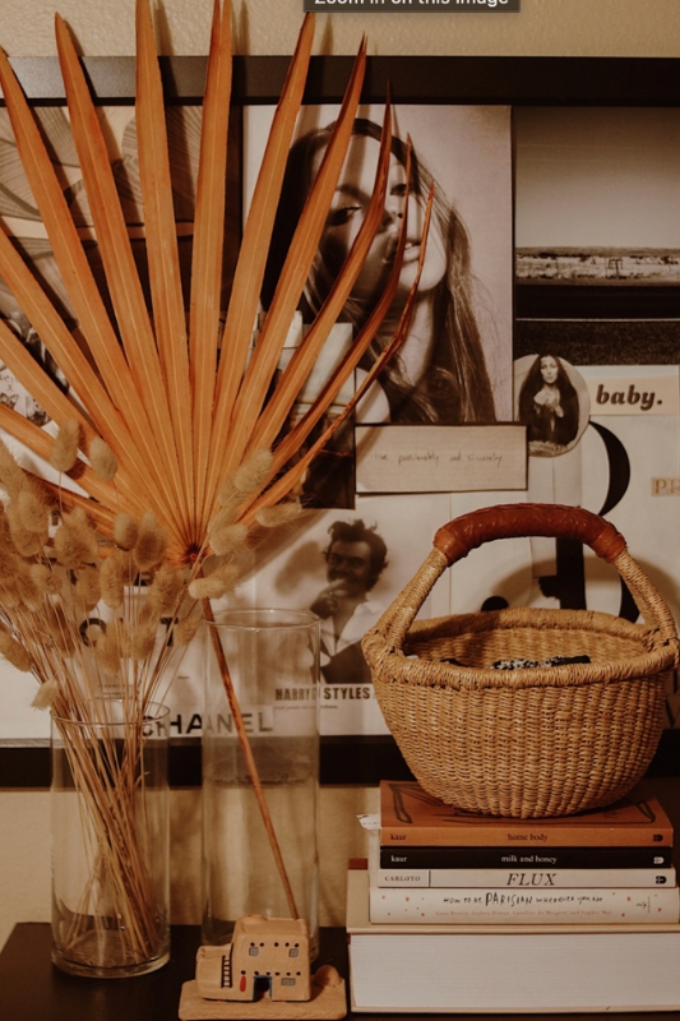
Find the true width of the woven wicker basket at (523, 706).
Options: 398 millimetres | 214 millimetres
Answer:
214 millimetres
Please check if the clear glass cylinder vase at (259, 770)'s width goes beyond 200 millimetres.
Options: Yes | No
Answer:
No
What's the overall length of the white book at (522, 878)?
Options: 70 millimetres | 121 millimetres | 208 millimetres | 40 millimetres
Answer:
208 millimetres
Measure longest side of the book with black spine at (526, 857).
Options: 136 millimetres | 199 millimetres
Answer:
199 millimetres
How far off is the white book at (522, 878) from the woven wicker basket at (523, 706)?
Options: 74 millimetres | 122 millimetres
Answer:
122 millimetres
